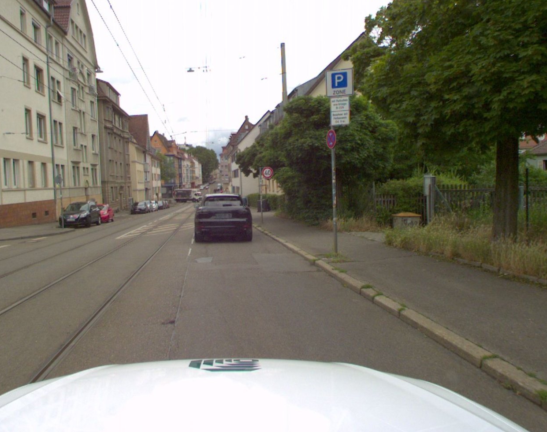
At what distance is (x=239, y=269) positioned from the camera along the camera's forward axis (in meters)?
8.88

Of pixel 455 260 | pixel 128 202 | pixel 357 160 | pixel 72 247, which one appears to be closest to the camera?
pixel 455 260

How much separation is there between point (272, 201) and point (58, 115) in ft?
59.7

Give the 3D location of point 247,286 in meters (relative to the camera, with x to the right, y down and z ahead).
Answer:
(-0.47, 1.16, 7.22)

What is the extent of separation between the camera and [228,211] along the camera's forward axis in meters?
13.5

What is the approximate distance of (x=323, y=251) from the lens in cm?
1116

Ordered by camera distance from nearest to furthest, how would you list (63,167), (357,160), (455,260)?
(455,260)
(357,160)
(63,167)

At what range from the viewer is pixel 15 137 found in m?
23.5

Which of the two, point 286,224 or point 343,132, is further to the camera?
point 286,224

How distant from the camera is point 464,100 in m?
6.12

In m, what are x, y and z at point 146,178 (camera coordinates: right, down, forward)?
(-23.64, -6.79, 76.06)

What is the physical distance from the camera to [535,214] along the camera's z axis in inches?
377

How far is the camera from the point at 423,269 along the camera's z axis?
816 cm

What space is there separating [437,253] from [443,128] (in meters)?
3.38

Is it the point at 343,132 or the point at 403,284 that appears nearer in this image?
the point at 403,284

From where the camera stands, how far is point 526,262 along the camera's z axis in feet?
23.4

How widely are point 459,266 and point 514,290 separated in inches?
69.1

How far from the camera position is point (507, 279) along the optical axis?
7075 mm

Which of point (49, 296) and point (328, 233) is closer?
point (49, 296)

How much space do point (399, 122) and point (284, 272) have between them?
3.49 m

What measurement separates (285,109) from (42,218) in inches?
799

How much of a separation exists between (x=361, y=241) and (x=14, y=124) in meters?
21.7

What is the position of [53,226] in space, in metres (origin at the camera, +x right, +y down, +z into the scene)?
(-12.97, 0.66, 23.68)
